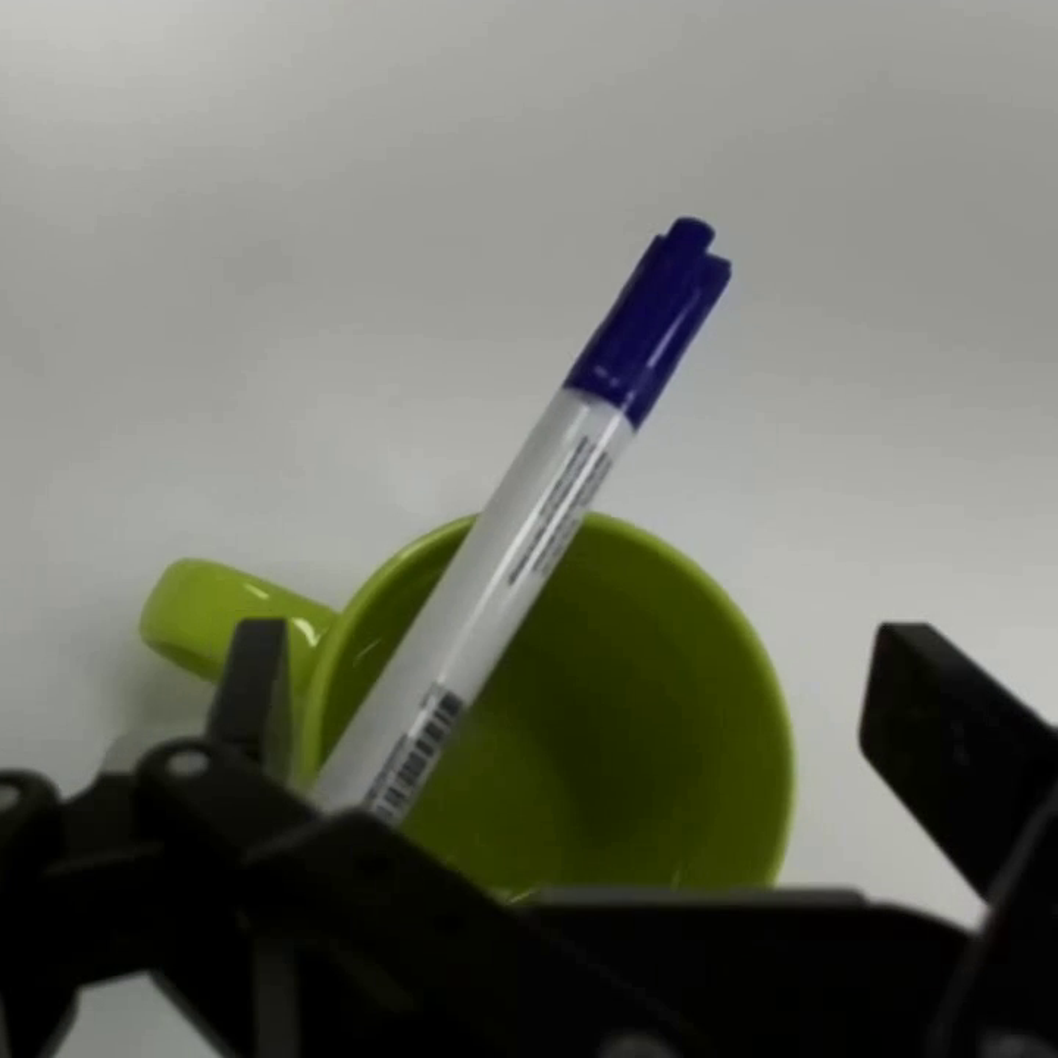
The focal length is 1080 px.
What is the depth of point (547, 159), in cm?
31.6
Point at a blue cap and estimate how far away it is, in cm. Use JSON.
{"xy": [648, 322], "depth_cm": 17.7}
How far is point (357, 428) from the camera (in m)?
0.292
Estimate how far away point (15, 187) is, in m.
0.297
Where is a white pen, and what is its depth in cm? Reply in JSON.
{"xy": [470, 604], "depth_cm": 16.7}
